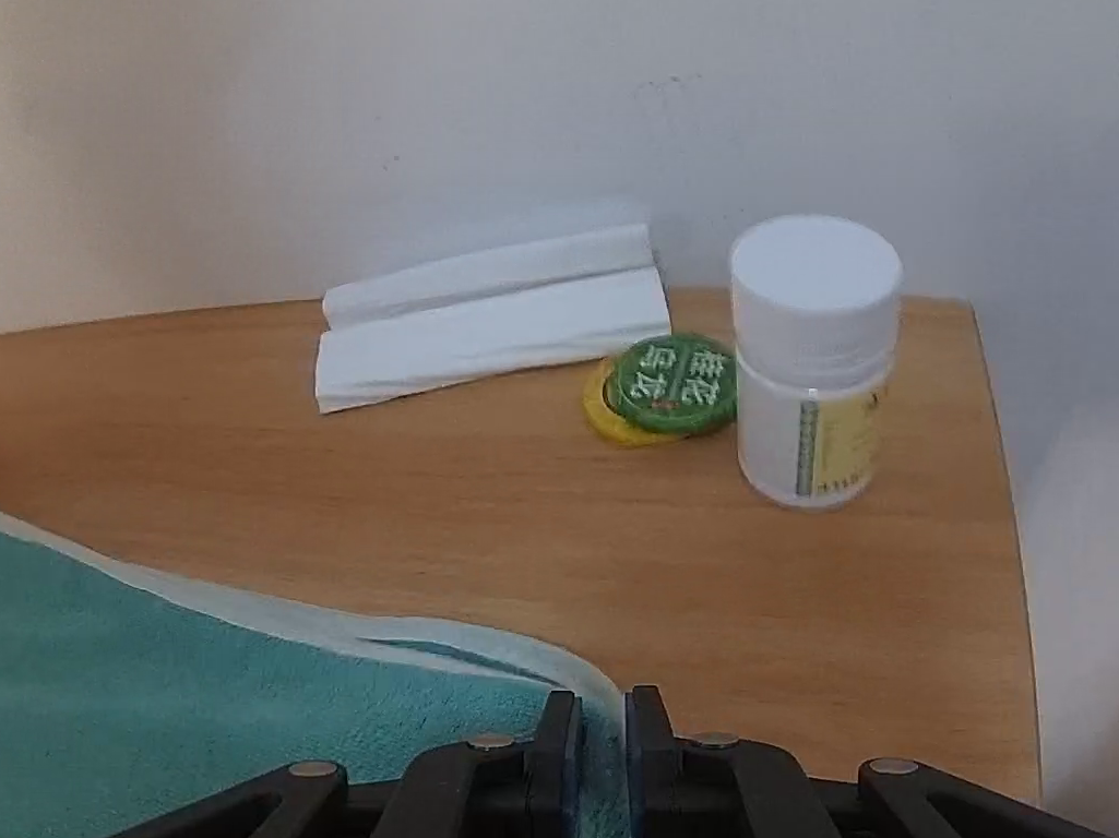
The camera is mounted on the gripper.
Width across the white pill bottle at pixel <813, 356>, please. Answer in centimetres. 3.6 cm
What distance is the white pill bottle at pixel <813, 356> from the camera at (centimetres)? 16.3 cm
